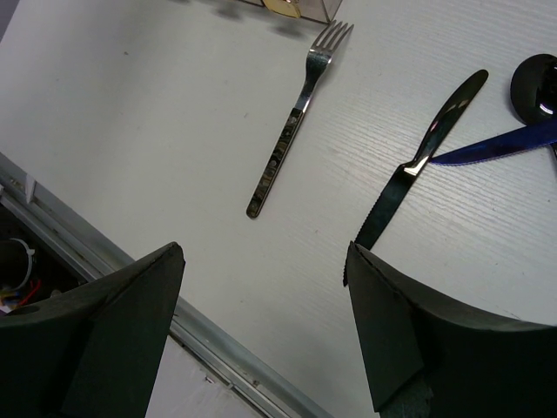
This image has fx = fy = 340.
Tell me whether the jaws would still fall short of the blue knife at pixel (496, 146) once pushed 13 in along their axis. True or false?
False
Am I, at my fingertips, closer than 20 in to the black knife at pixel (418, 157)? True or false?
True
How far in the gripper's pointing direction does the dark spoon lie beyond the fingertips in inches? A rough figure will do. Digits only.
6
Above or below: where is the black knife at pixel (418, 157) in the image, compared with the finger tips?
Above
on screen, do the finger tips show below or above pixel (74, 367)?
Above
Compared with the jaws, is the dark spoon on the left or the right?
right
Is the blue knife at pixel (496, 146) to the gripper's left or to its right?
right
